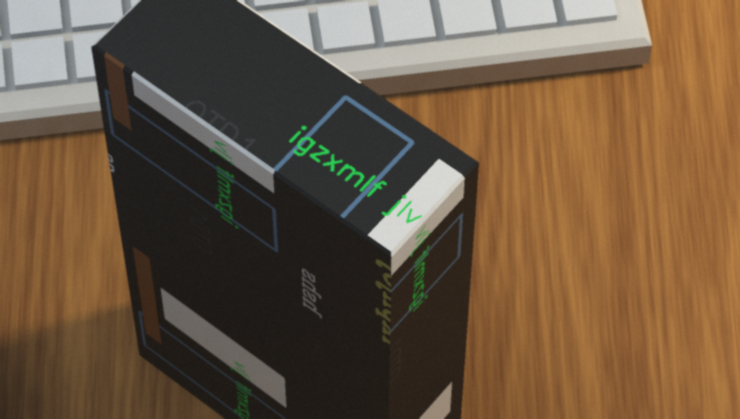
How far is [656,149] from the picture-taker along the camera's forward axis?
82.0 centimetres

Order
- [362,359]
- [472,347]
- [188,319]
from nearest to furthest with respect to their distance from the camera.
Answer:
[362,359], [188,319], [472,347]

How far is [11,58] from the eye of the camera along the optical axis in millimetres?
820

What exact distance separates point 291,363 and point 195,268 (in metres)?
0.036

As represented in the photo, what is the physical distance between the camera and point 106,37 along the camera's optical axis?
64.4cm

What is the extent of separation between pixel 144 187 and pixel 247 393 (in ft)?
0.279

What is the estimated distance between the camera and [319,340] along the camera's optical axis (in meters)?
0.680

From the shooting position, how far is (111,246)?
2.631 ft

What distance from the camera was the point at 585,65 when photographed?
82.9 centimetres

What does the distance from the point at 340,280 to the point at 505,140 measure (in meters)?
0.189

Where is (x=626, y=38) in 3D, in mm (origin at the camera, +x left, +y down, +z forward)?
(-80, -53, 824)

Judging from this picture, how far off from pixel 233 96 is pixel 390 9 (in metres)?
0.198

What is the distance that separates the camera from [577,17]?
824mm

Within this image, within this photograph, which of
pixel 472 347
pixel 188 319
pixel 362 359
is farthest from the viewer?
pixel 472 347

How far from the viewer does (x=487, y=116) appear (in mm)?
826

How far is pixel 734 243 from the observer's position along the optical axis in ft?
2.633

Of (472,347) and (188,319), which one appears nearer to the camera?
(188,319)

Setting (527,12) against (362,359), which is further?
(527,12)

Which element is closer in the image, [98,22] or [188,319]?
[188,319]

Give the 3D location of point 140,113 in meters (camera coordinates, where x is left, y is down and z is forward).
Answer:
(0.056, -0.024, 0.652)

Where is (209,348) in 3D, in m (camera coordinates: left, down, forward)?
(0.044, 0.039, 0.738)

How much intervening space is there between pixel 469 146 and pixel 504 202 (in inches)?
0.89

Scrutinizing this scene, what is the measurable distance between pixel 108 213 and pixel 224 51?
17.6 centimetres
